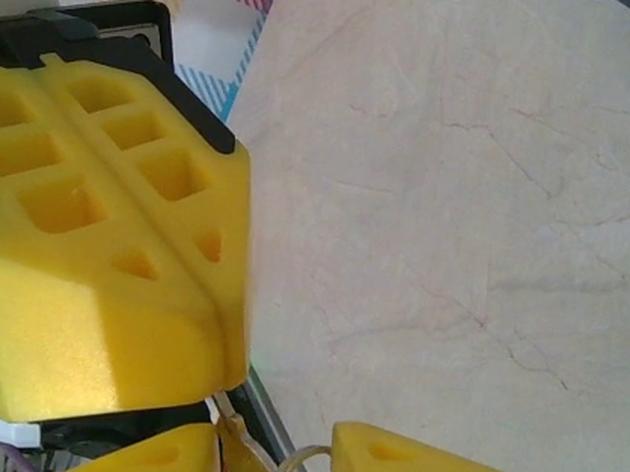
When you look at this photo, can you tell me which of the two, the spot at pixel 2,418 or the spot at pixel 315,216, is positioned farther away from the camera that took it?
The spot at pixel 315,216.
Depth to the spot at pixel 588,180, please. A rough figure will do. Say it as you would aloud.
Twenty-six centimetres.
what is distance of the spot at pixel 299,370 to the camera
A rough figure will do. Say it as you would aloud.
Forty-one centimetres.
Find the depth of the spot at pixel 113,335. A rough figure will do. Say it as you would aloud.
Eight centimetres.
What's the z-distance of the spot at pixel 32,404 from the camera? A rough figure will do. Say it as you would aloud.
Eight centimetres.
